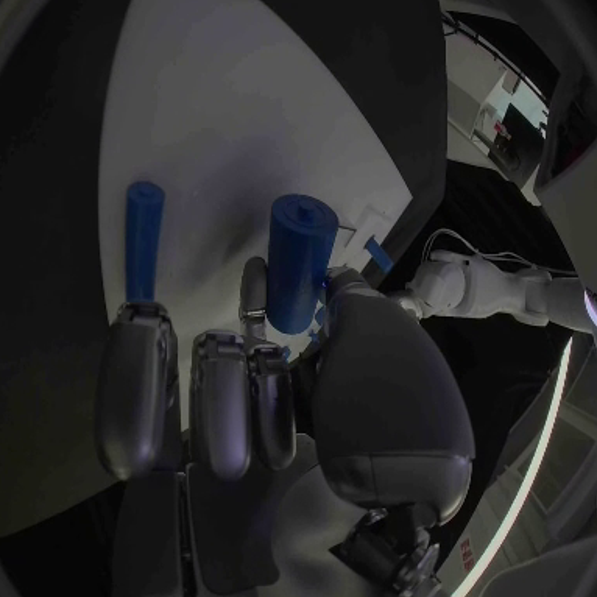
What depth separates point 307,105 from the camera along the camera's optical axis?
8.8cm

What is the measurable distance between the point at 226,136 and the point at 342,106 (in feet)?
0.229

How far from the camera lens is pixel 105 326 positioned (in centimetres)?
8.4

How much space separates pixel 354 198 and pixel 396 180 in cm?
8.6

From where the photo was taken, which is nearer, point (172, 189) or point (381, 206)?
point (172, 189)

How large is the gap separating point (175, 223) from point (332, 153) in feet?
0.326

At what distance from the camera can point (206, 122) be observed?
0.065 metres

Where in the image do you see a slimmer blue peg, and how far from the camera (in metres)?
(144, 239), 0.063 metres

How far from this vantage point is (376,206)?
22.9 cm

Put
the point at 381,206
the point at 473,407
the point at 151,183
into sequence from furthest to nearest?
1. the point at 473,407
2. the point at 381,206
3. the point at 151,183

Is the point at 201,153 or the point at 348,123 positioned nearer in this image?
the point at 201,153

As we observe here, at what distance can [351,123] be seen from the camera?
0.379 ft

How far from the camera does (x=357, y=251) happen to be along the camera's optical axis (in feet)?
0.907

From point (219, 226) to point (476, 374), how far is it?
1160 millimetres

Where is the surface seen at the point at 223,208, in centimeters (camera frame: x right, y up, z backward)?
(-3.7, 3.7, -9.8)

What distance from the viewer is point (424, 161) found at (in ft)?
0.811

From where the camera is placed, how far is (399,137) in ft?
0.536

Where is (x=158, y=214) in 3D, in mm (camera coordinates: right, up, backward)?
(-49, 25, -63)
